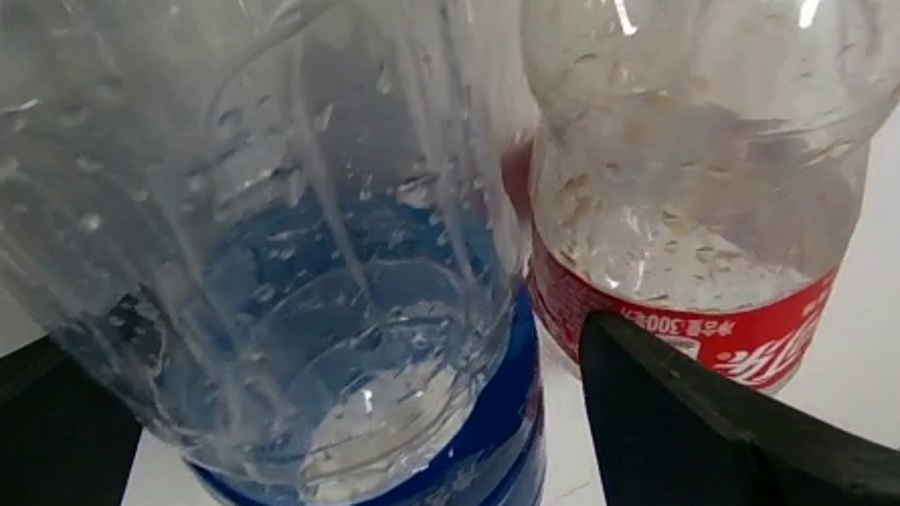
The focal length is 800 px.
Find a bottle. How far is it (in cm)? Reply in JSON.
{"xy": [727, 7], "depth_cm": 10.6}
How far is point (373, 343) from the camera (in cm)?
11.3
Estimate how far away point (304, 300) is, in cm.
11.1
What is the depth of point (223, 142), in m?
0.106
